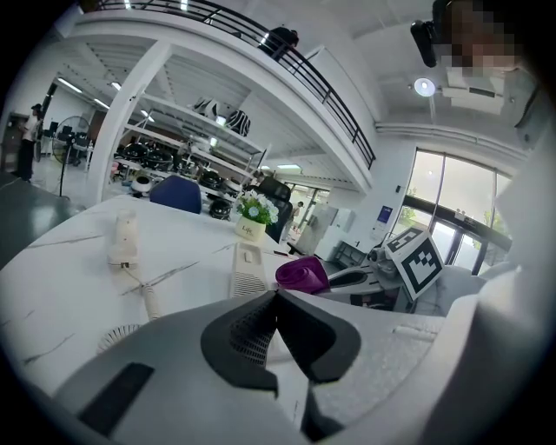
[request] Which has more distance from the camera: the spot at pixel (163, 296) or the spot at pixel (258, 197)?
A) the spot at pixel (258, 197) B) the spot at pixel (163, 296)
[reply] A) the spot at pixel (258, 197)
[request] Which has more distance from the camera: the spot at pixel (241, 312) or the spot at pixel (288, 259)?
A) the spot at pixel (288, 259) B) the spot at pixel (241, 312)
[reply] A) the spot at pixel (288, 259)
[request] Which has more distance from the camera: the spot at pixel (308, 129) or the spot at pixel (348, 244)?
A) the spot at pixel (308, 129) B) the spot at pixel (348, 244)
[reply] B) the spot at pixel (348, 244)
